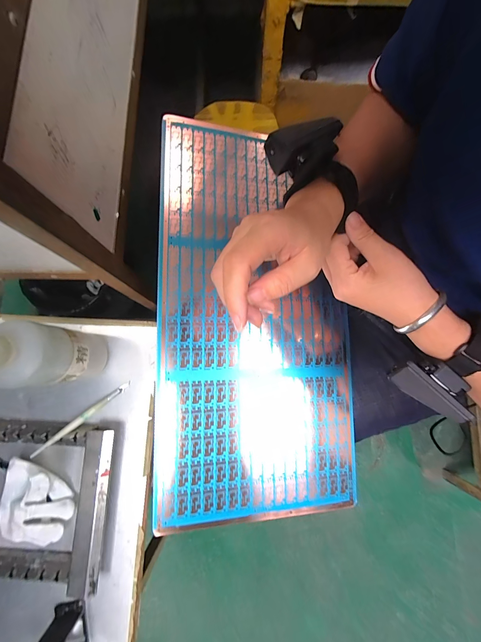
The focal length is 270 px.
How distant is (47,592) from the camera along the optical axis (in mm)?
370

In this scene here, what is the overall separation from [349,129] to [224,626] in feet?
3.88

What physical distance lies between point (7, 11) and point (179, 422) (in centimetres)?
35.0

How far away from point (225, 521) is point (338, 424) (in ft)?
0.57

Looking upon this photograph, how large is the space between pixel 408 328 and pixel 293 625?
3.283ft

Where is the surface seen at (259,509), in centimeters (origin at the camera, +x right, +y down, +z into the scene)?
(2.2, 21.9, 31.8)

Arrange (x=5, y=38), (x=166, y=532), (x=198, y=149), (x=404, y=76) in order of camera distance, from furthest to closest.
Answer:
(x=198, y=149) → (x=166, y=532) → (x=404, y=76) → (x=5, y=38)

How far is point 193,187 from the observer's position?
0.34 m

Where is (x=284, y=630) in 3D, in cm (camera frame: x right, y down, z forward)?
(12.3, 87.1, 77.0)

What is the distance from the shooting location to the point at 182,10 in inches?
31.12

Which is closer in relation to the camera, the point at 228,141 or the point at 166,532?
the point at 166,532

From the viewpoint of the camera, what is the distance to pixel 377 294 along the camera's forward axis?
25.1cm

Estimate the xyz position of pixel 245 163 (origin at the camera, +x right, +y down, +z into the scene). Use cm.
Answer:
(0.7, -21.2, 36.7)

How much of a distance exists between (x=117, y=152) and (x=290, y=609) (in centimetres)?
116.4

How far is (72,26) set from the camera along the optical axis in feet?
0.80

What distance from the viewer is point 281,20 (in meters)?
0.52

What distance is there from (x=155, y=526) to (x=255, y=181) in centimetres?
42.7

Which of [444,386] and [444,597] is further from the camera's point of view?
[444,597]

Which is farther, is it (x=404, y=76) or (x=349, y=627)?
(x=349, y=627)

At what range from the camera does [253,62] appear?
0.90m

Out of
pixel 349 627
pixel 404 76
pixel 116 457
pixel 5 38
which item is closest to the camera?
pixel 5 38

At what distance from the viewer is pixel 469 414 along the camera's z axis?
9.51 inches

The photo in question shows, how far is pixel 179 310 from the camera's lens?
322mm
